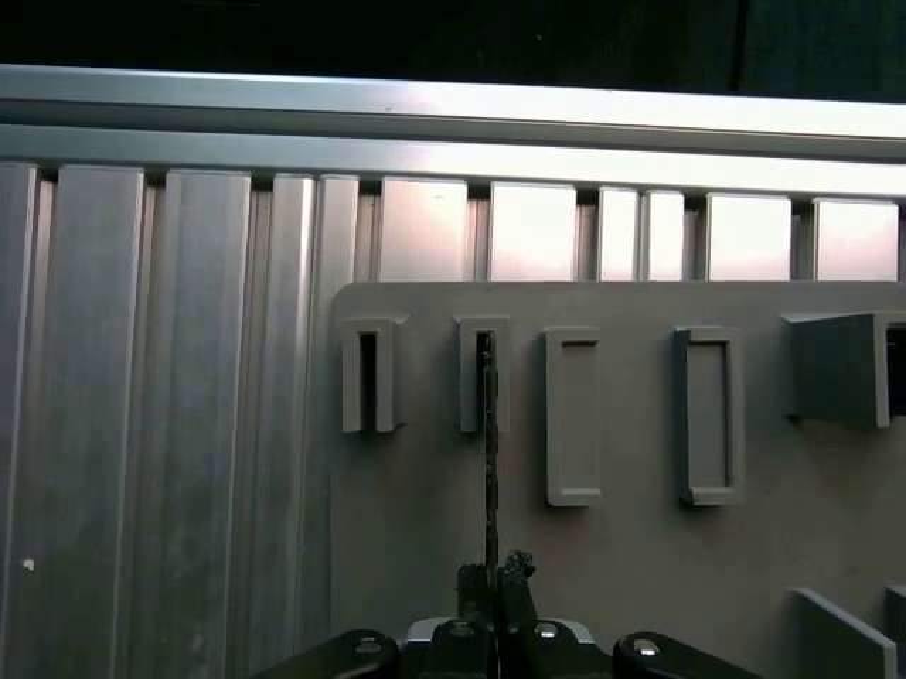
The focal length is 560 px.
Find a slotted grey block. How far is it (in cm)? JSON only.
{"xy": [709, 352], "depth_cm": 18.7}
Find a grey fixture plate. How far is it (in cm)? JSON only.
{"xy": [640, 559], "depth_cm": 19.4}
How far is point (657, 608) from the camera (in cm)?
19.4
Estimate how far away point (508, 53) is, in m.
1.02
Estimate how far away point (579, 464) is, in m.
0.18
